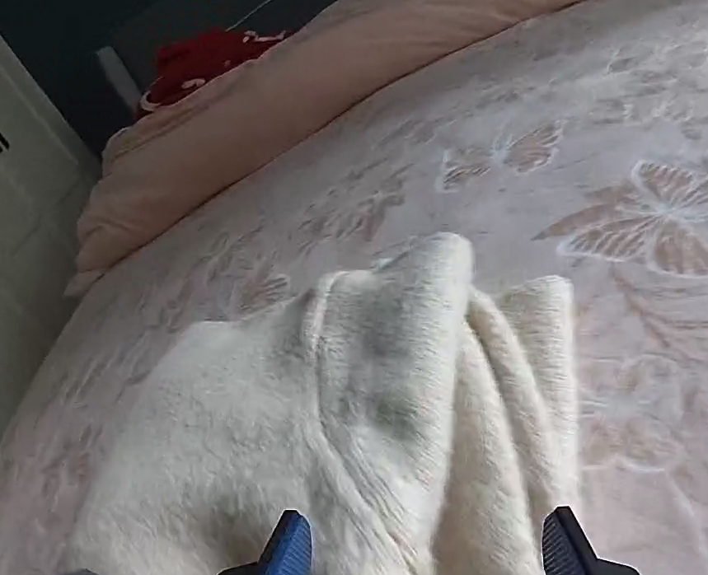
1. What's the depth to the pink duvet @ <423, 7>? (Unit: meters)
Approximately 0.889 m.
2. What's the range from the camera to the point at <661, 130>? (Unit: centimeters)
Estimated at 34.6 cm.
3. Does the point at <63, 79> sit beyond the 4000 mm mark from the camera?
No
